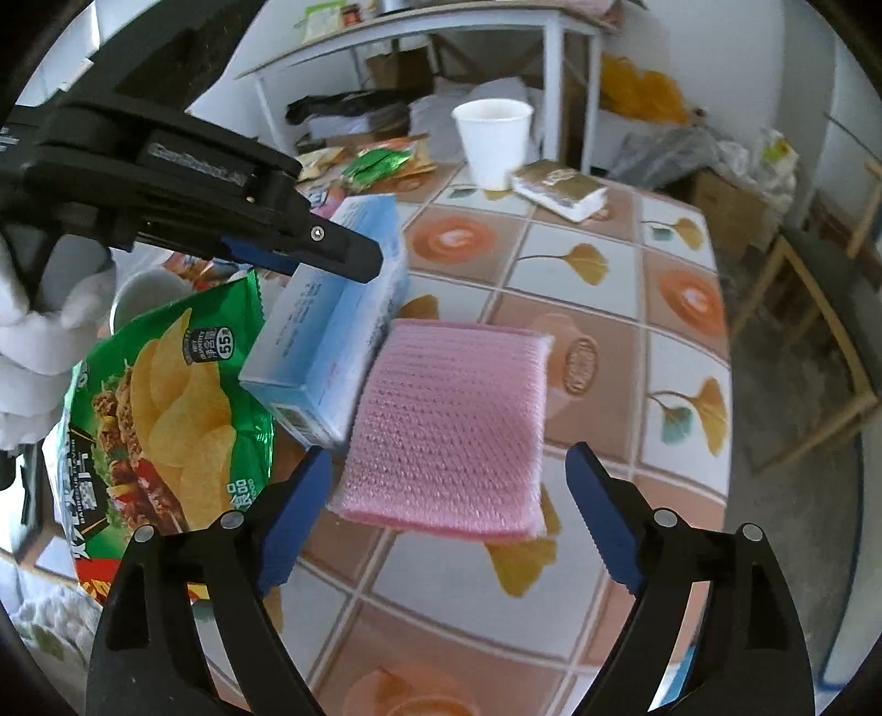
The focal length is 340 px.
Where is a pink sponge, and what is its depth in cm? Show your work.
Position in the image: (445, 448)
Opposite edges: (356, 416), (542, 441)
Size in the image = sqrt((542 - 356)^2 + (441 - 416)^2) = 188 px
True size ≈ 8.6 cm
Distance from the camera = focal length * true size / size in the image = 340 * 8.6 / 188 = 15.6 cm
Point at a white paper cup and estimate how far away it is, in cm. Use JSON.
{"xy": [494, 128], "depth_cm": 24.6}
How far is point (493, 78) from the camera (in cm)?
124.6
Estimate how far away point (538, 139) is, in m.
1.11
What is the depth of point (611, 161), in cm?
116.1
